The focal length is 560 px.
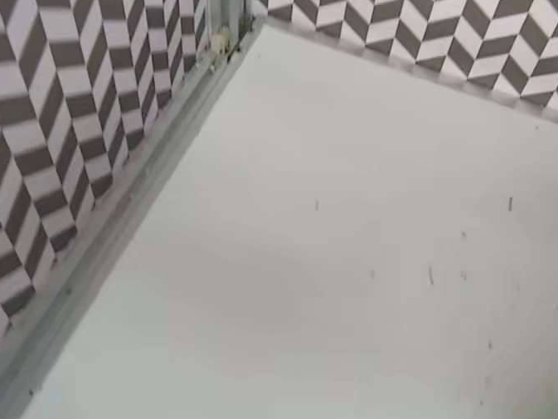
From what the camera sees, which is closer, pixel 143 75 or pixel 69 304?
pixel 69 304

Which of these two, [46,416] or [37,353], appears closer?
[46,416]

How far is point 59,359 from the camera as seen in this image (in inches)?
13.61

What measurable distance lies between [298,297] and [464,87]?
273 mm

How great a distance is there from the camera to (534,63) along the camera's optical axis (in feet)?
1.593

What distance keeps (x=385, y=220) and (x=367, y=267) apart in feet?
0.143

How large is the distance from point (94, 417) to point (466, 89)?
407 millimetres

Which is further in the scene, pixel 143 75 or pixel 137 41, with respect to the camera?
pixel 143 75

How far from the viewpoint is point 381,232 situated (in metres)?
0.413

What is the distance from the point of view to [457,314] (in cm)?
38.2

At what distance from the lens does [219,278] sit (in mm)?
381

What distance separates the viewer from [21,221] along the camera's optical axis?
35.4 cm

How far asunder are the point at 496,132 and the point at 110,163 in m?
0.330

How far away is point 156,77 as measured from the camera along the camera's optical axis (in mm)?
458

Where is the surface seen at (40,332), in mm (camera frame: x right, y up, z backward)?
(-155, -74, -373)

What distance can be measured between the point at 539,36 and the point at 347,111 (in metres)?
0.175

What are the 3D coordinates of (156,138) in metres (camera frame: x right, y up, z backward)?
(-0.101, 0.057, -0.468)

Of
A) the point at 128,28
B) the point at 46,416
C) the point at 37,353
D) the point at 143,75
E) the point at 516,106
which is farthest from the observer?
the point at 516,106

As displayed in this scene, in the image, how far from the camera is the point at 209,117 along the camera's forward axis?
472mm

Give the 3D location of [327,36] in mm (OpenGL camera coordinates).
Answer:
(51, 161, -536)

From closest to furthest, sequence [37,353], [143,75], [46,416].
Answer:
[46,416] < [37,353] < [143,75]

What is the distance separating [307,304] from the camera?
0.374 m

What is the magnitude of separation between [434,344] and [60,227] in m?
0.265
